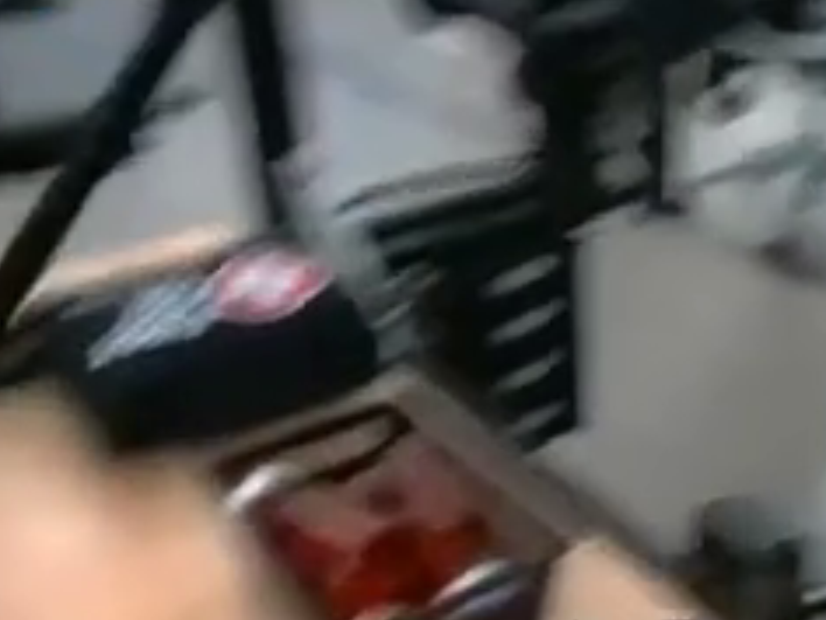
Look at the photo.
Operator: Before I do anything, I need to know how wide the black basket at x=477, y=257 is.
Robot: 14.2 centimetres.
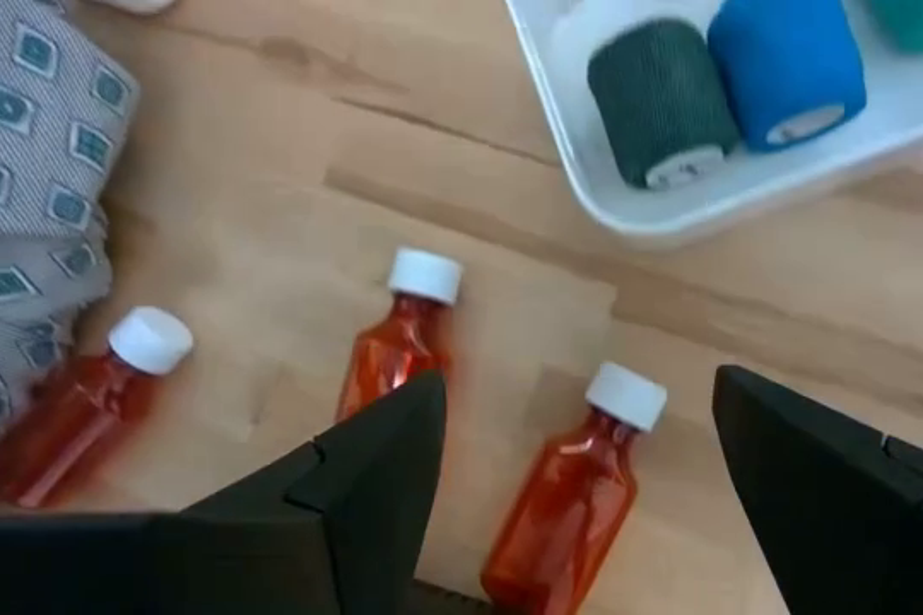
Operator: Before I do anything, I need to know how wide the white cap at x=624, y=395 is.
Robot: 2.0 centimetres.
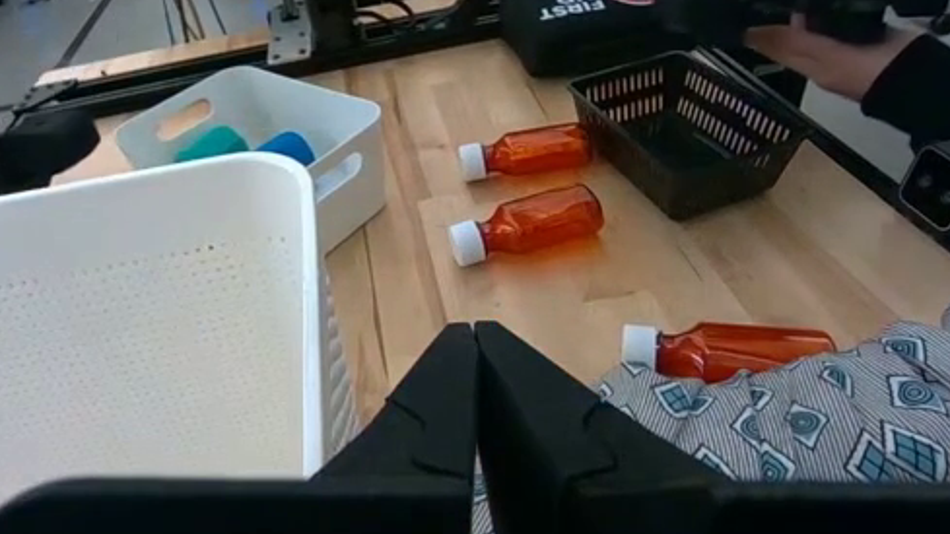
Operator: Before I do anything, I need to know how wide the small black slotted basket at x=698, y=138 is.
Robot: 16.7 centimetres.
